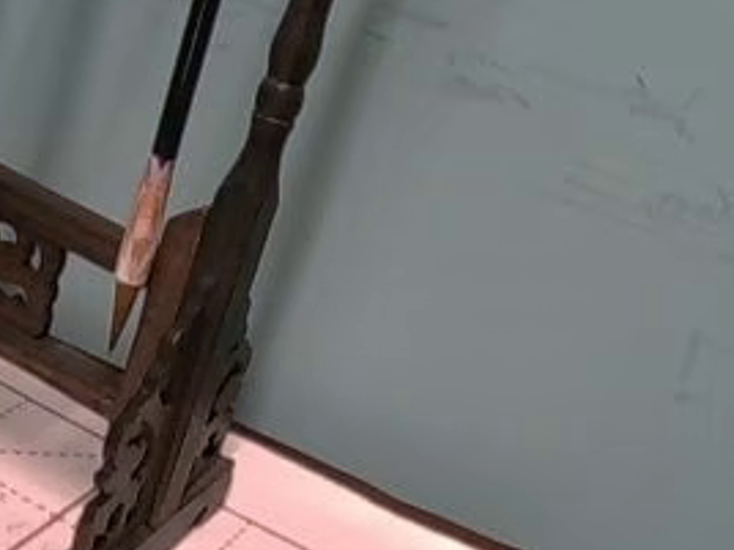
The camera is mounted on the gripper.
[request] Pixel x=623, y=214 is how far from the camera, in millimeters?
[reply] 384 mm, roughly.
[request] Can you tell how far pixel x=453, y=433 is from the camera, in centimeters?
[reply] 42.2 cm.
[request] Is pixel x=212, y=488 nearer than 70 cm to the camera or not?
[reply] Yes
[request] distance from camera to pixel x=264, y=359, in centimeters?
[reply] Roughly 44.0 cm.
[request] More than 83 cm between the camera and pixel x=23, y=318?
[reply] No
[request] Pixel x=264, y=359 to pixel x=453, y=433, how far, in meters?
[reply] Straight line: 0.083 m.
